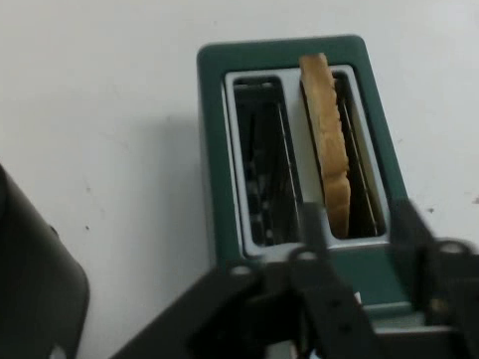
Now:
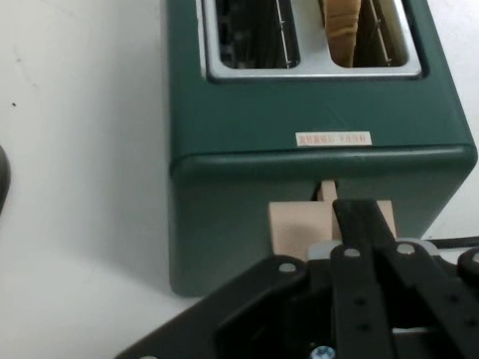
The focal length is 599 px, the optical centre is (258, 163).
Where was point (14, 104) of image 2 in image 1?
[87, 228]
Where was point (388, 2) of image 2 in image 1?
[371, 177]
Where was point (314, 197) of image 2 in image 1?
hidden
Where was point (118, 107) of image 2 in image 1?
[168, 225]
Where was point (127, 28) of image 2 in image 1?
[171, 154]
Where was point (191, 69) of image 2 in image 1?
[231, 243]
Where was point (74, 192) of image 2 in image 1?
[138, 301]
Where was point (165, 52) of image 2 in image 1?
[212, 225]
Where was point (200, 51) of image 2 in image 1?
[237, 232]
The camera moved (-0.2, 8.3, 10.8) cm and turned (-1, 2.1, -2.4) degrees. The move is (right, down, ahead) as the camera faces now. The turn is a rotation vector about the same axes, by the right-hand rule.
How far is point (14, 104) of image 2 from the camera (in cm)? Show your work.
Match in image 1: (87, 228)
Lens distortion: small
With the camera's turn undone = (87, 228) rotated by (1, -2.1, 2.4) degrees = (61, 210)
Parallax in y = 210 - 104 = 106 px
Pixels from centre = 210 - 163 = 47 px
Depth = (focal length * move down - pixels from centre * move ahead) / parallax = (599 * 8.3 - 47 * 10.8) / 106 = (4971.7 - 507.6) / 106 = 4464.1 / 106 = 42.1 cm
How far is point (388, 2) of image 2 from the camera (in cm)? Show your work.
Match in image 1: (371, 177)
Lens distortion: small
With the camera's turn undone = (371, 177) rotated by (1, -2.1, 2.4) degrees = (348, 171)
Parallax in y = 171 - 2 = 169 px
Pixels from centre = 171 - 163 = 8 px
Depth = (focal length * move down - pixels from centre * move ahead) / parallax = (599 * 8.3 - 8 * 10.8) / 169 = (4971.7 - 86.4) / 169 = 4885.3 / 169 = 28.9 cm
